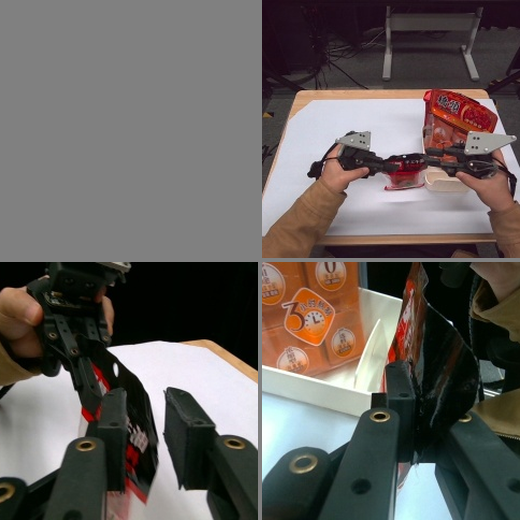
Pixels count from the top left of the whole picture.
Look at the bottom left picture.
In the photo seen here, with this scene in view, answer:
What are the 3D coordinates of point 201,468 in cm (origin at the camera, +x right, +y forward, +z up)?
(2.5, 8.0, -2.6)

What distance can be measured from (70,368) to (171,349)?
44.6 cm

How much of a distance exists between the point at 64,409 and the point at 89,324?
20.3cm

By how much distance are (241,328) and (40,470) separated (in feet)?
4.89

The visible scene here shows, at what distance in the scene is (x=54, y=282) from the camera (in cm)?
20.5

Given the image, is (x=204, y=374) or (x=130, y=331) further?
(x=130, y=331)

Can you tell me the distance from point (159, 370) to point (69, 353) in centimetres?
34.2

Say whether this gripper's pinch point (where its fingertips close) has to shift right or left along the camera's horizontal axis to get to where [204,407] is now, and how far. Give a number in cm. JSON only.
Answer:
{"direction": "right", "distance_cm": 12.9}

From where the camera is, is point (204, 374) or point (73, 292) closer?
point (73, 292)

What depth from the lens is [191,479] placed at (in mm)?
82

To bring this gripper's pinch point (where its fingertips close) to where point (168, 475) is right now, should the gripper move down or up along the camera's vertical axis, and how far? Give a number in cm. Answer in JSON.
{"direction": "down", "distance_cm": 10.3}

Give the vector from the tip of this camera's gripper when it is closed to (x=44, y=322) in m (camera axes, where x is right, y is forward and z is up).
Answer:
(-0.081, 0.090, 0.066)

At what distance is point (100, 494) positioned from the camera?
0.05 metres

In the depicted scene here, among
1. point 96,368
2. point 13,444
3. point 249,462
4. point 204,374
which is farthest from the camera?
point 204,374

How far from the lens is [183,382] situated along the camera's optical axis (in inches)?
18.92

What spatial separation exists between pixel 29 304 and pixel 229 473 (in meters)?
0.21

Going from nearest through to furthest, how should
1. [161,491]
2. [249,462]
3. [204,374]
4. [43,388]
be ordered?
[249,462] → [161,491] → [43,388] → [204,374]

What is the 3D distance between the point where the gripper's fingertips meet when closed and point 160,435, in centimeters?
25.7

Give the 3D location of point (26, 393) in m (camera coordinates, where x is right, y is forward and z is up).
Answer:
(-0.184, 0.415, -0.005)

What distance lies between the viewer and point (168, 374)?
19.84 inches

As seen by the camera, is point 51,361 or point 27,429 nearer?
point 51,361

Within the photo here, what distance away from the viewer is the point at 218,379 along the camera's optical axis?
501mm

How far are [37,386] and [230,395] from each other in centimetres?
37.1

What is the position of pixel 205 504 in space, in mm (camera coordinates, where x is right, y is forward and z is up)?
(91, 275, -134)

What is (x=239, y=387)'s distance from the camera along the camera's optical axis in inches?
19.07

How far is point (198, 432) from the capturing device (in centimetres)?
7.6

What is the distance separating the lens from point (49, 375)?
276 mm
